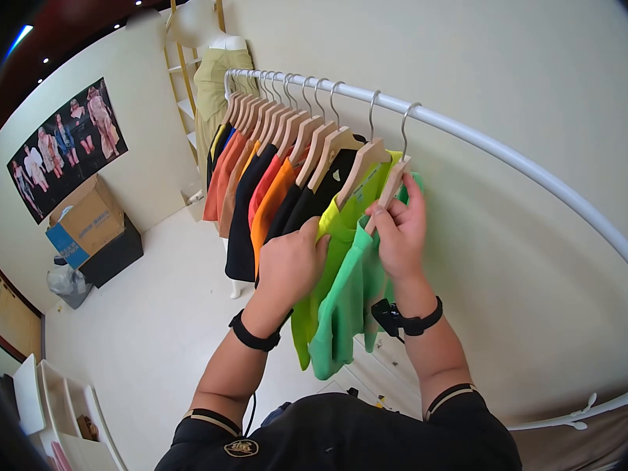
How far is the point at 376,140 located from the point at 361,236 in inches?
6.21

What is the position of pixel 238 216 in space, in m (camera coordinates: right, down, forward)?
(-0.152, -0.038, 0.467)

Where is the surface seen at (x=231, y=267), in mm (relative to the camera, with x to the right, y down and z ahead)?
(-205, 78, 571)

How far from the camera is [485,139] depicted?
187 mm

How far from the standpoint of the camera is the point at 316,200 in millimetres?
404

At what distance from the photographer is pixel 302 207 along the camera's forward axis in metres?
0.387

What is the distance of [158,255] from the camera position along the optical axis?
1.900 meters

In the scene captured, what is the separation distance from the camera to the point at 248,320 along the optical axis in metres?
0.297

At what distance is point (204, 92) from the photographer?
95.0 cm

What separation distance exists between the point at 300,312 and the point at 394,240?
0.209 metres

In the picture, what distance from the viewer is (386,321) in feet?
1.173

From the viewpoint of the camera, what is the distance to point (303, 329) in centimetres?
41.3

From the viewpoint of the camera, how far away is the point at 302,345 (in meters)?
0.432

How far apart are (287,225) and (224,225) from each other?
27.1 centimetres

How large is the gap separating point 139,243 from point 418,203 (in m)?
2.577

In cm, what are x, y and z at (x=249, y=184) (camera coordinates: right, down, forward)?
(-12.3, -9.6, 44.3)

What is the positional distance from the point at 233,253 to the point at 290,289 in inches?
11.45
